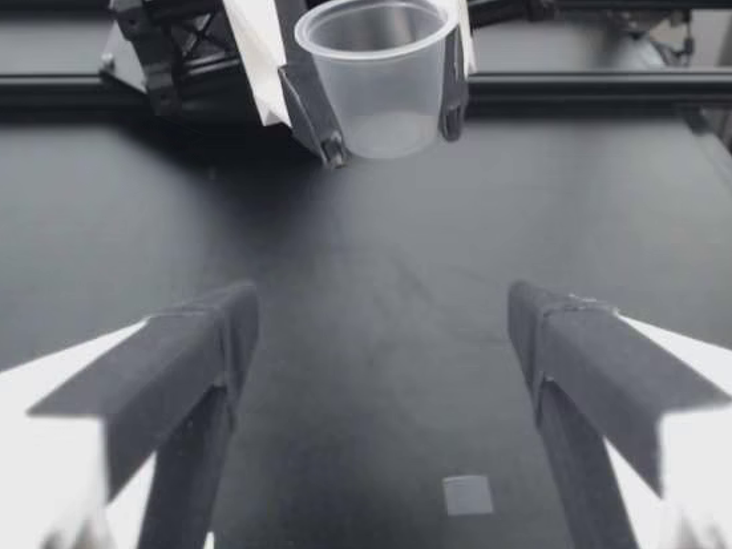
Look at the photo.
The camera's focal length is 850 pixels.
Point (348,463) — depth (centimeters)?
35.7 cm.
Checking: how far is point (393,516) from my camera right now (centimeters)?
33.7 cm.
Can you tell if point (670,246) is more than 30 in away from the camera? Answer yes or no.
No.
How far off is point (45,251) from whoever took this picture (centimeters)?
46.4 cm.
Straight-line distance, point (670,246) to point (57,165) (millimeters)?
367 mm.
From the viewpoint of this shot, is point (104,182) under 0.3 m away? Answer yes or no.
No.
